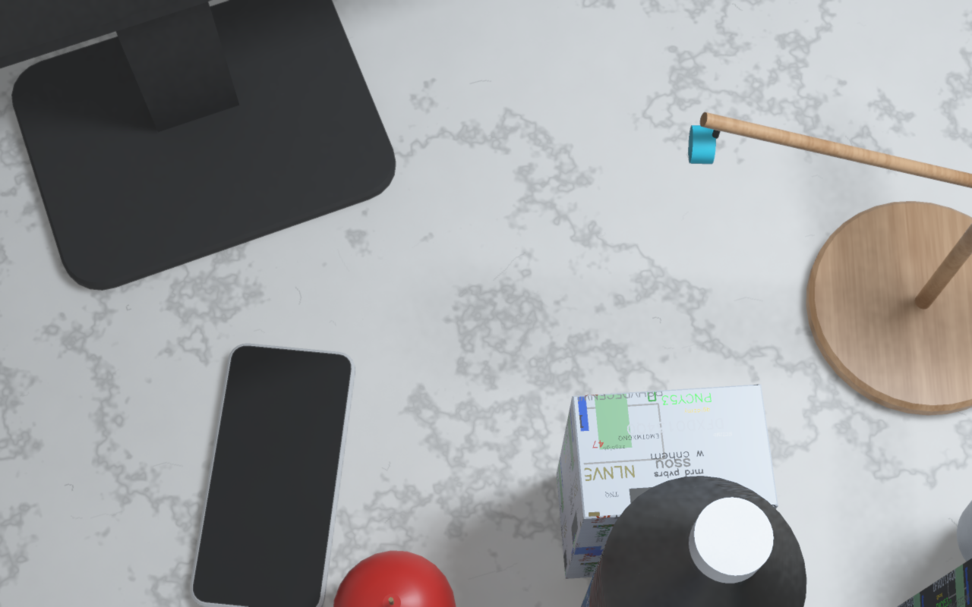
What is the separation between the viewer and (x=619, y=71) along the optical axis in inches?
39.25

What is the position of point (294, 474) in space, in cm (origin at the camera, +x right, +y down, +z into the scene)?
(-11.4, 10.1, 88.8)

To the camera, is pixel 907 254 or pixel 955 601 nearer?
pixel 955 601

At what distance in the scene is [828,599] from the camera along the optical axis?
0.87 meters

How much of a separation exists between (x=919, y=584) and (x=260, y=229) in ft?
1.49

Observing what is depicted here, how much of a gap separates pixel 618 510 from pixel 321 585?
217mm

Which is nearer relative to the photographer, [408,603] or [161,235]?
[408,603]

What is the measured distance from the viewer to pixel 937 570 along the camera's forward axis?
2.882 feet

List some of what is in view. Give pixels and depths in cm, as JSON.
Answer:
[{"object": "phone", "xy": [274, 479], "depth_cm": 88.7}, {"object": "cap", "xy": [701, 146], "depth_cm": 72.5}]

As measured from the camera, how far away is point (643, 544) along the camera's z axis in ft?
2.04

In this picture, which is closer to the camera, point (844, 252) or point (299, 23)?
point (844, 252)

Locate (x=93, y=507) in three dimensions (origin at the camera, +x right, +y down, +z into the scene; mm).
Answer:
(-232, 121, 888)

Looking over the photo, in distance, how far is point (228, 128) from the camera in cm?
96.8

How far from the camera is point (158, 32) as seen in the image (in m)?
0.87

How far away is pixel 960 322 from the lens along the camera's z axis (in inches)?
36.20

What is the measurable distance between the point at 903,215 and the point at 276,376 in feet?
1.33

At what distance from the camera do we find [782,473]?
89.9cm

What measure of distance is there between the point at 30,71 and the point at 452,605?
1.482 ft
